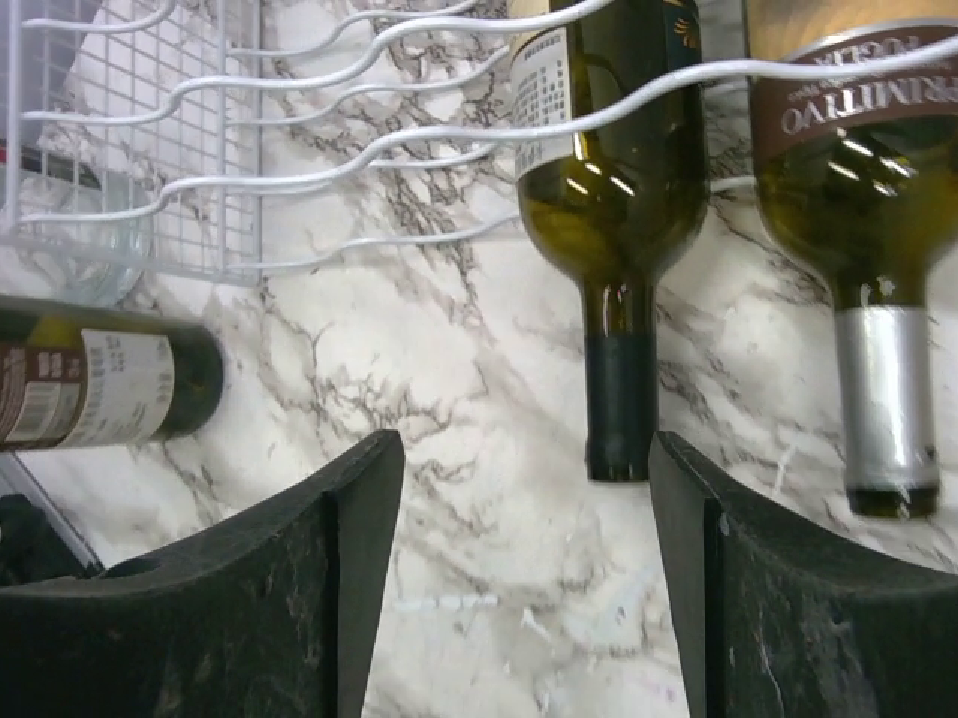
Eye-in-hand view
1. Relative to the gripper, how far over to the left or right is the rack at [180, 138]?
left 9.0 in
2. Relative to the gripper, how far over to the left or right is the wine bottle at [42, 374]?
left 8.7 in
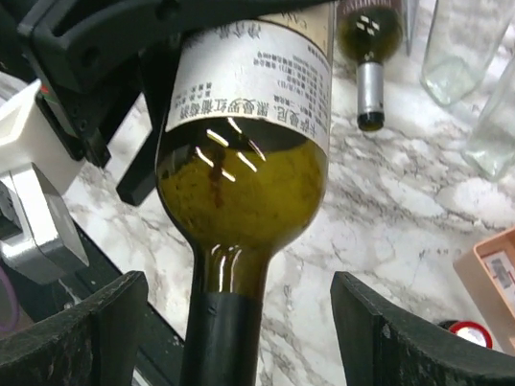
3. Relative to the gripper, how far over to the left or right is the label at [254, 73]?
right 0.2 in
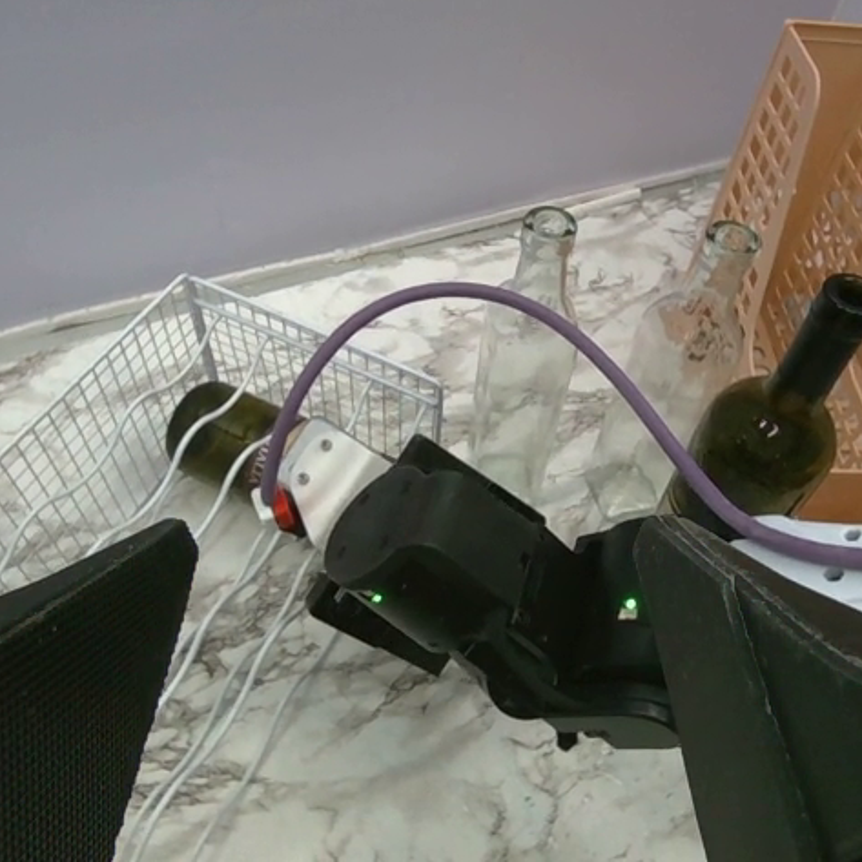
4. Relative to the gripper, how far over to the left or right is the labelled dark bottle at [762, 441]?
right 6.7 in
